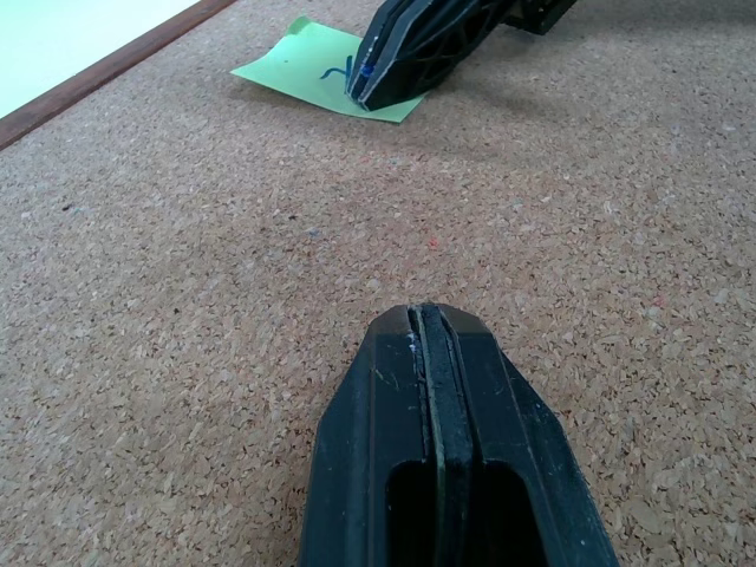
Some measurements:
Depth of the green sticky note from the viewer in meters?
0.198

